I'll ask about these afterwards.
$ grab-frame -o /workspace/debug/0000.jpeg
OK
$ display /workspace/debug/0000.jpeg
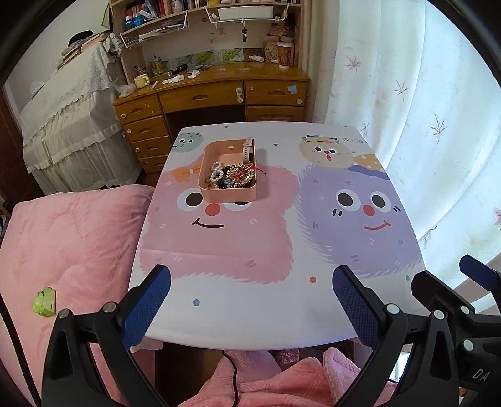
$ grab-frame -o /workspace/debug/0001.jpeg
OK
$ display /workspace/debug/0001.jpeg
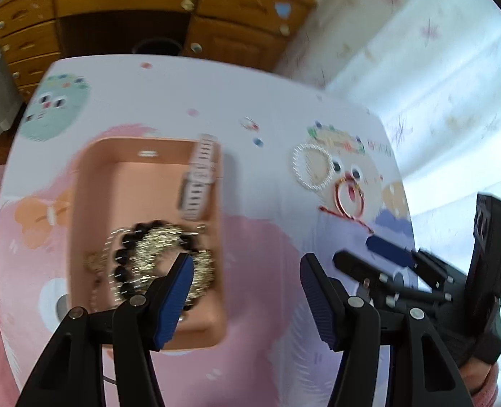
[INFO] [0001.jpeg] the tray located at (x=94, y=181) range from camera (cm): 17.0
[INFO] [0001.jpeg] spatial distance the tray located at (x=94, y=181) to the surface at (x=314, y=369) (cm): 32.5
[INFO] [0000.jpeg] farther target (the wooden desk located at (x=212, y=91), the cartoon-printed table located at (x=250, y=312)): wooden desk
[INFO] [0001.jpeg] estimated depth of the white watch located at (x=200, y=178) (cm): 17.1
